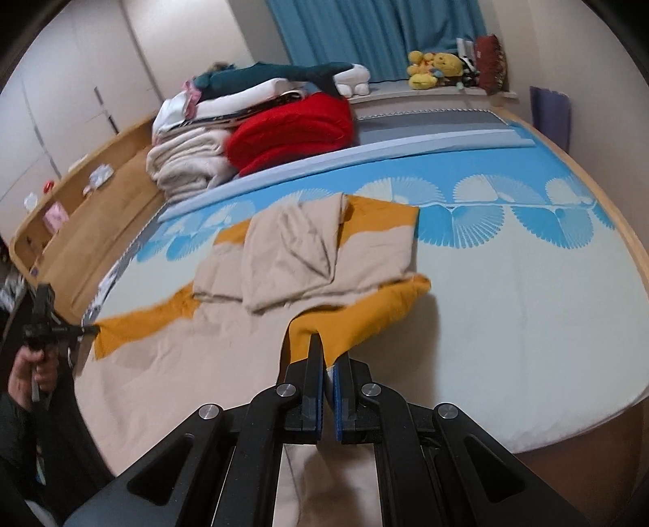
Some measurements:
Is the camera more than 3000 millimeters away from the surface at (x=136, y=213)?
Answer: no
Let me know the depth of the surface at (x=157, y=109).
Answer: Estimated at 1148 millimeters.
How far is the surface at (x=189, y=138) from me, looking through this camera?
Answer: It's about 979 millimeters away.
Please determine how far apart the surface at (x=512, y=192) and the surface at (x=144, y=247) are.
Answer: They're about 1454 millimeters apart.
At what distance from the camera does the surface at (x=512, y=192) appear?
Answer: 503 millimeters or so.
